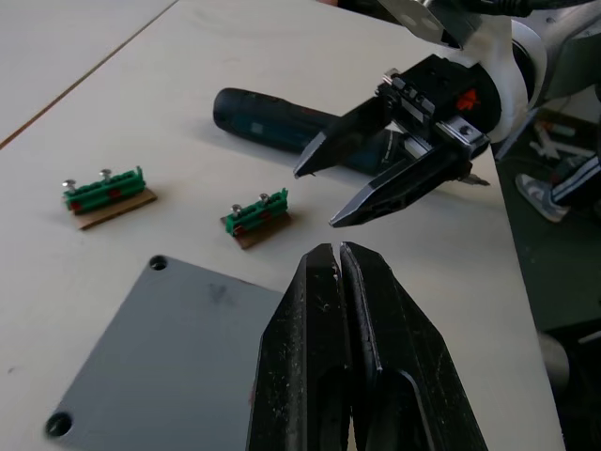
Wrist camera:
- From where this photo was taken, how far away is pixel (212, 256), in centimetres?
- 23.5 cm
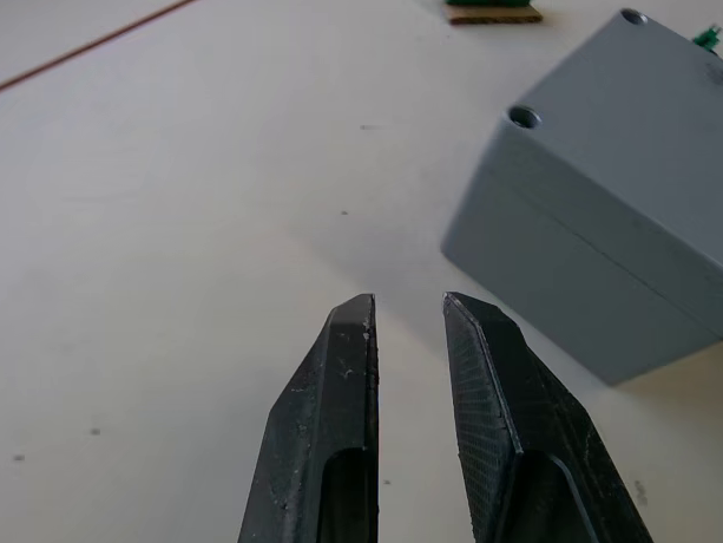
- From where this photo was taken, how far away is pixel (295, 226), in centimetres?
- 15.1 cm
